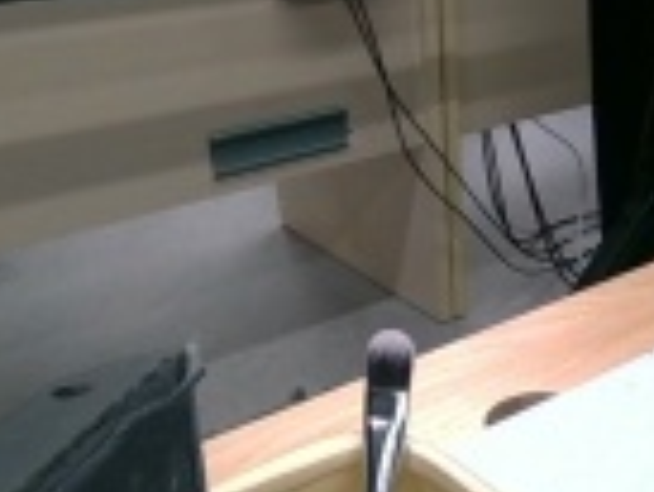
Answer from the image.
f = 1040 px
<question>What is the distance between the camera and the spot at x=565, y=164, in metres?</question>
<answer>2.00</answer>
<question>Give me the range from the camera to the spot at x=398, y=207. [metres]</question>
<answer>1.84</answer>
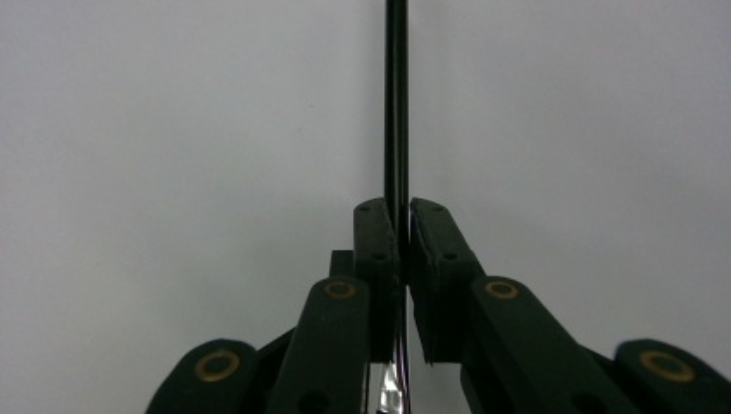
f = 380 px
<question>What is the distance between the camera and the stick at x=395, y=104, in metres?</question>
<answer>0.09</answer>
<question>Give me the range from the camera to the spot at x=140, y=371. [metres]</question>
<answer>0.13</answer>
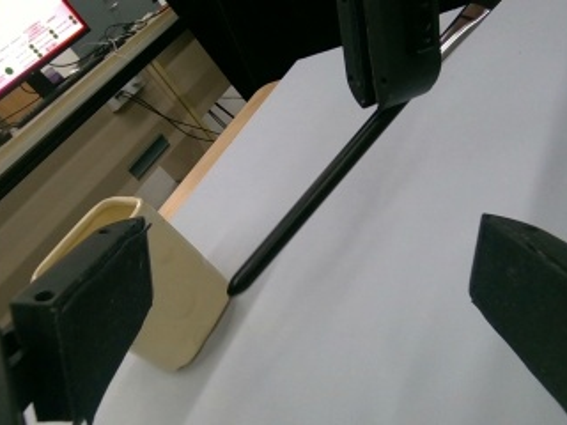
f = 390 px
<question>What is the distance between the camera and the pen at x=312, y=200, in metres?</question>
<answer>0.14</answer>
<question>Give me the range from the camera to the cup at x=162, y=293. [metres]</question>
<answer>0.26</answer>
